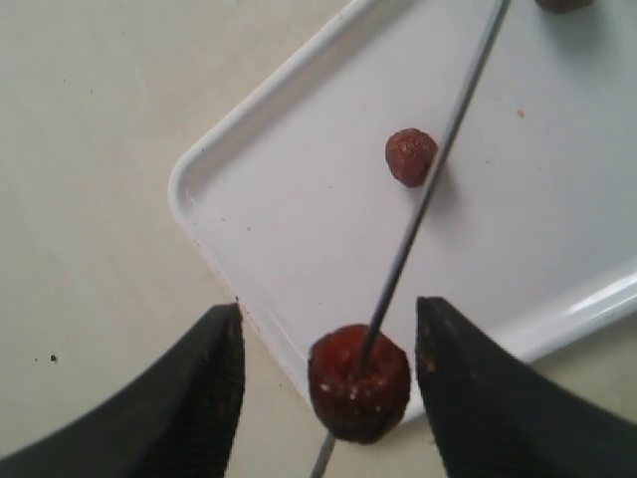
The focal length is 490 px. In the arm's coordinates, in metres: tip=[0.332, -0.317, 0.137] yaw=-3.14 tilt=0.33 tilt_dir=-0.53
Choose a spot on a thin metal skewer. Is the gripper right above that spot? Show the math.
Thin metal skewer: at (414, 223)
Spot straight below the gripper: (323, 347)
Gap right in the image: about 0.008 m
Gap up in the image: about 0.003 m
Image right, in the arm's axes = (cos(yaw), sin(yaw)) = (cos(-3.14), sin(-3.14)) = (-1.000, -0.002)
Image up, in the arm's axes = (-sin(yaw), cos(yaw)) = (0.002, -1.000)
Move = gap right * image right + gap up * image up = 0.008 * (-1.000, -0.002) + 0.003 * (0.002, -1.000) = (-0.008, -0.003) m
Target = tip + move = (0.332, -0.317) + (-0.008, -0.003) = (0.324, -0.320) m
Distance to move = sqrt((-0.008)^2 + (-0.003)^2) = 0.009 m
Lined up (within 0.02 m)? 0.009 < 0.02, so yes
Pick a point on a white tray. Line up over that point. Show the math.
White tray: at (289, 199)
Spot straight below the gripper: (323, 347)
Gap right in the image: about -0.061 m
Gap up in the image: about 0.012 m
Image right, in the arm's axes = (cos(yaw), sin(yaw)) = (cos(-3.14), sin(-3.14)) = (-1.000, -0.002)
Image up, in the arm's axes = (-sin(yaw), cos(yaw)) = (0.002, -1.000)
Move = gap right * image right + gap up * image up = -0.061 * (-1.000, -0.002) + 0.012 * (0.002, -1.000) = (0.061, -0.012) m
Target = tip + move = (0.332, -0.317) + (0.061, -0.012) = (0.393, -0.329) m
Distance to move = sqrt(0.061^2 + (-0.012)^2) = 0.062 m
Lined up already (within 0.02 m)? 0.062 >= 0.02, so no
